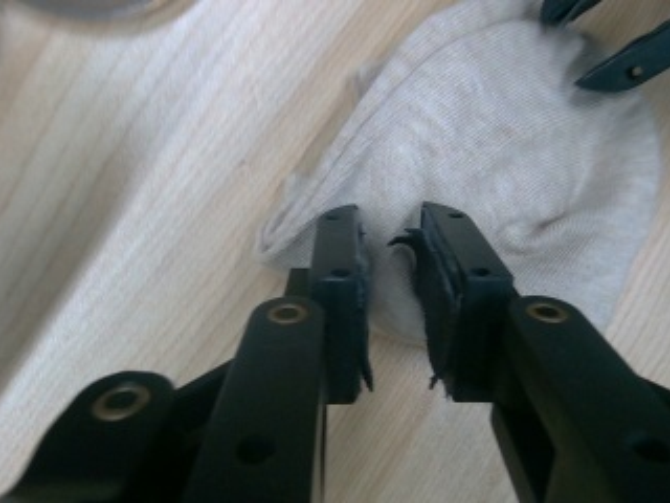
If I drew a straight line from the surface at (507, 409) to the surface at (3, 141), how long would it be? Around 13.3 centimetres
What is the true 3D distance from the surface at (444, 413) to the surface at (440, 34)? Around 9.5 centimetres
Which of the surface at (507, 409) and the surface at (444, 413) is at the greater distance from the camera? The surface at (444, 413)
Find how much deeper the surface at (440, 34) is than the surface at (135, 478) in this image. Around 5.3 centimetres
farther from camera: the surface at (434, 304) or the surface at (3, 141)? The surface at (3, 141)
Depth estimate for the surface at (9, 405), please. Around 11.4 centimetres
